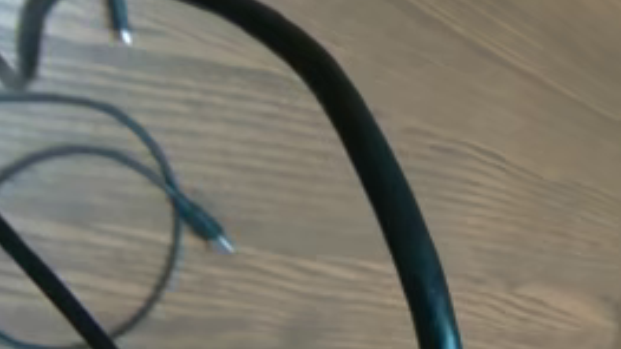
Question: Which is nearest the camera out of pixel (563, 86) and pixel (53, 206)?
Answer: Pixel (53, 206)

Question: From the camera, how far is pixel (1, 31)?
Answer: 43.3cm

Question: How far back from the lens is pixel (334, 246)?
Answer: 59.9cm

